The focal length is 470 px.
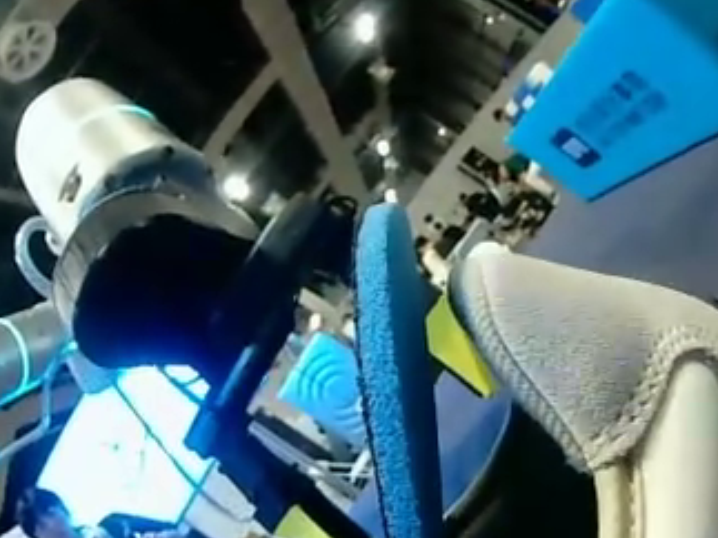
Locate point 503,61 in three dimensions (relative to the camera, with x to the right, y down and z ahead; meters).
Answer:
(2.045, -3.337, 6.554)

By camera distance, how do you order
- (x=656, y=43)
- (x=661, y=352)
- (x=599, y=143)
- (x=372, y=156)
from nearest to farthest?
(x=661, y=352)
(x=656, y=43)
(x=599, y=143)
(x=372, y=156)

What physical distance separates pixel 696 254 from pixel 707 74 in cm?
15.3

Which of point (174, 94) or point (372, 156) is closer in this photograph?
point (174, 94)

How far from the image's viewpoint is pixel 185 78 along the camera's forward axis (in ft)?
17.28

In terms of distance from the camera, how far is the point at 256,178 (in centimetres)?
712.0

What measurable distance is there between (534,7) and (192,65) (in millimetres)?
4649

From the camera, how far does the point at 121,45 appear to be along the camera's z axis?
428.0cm

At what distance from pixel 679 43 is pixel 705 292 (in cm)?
19.8

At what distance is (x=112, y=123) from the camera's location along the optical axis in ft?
0.81

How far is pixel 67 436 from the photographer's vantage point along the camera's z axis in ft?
5.41

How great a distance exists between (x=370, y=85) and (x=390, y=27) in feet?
3.44

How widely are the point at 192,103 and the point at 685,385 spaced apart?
252.25 inches

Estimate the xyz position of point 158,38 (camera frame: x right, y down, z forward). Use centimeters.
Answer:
(-234.2, -275.3, 460.0)

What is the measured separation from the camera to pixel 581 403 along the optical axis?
0.197 feet

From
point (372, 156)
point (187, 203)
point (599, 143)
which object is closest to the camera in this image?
point (187, 203)

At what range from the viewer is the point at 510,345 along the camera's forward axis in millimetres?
67

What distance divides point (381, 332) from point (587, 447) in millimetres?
36

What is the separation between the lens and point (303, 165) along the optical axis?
24.440 ft

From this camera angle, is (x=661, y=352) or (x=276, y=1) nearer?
(x=661, y=352)

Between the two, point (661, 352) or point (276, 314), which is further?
point (276, 314)

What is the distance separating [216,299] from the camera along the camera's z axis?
0.19 meters

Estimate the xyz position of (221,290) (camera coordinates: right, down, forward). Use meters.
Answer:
(-0.058, 0.007, 0.193)
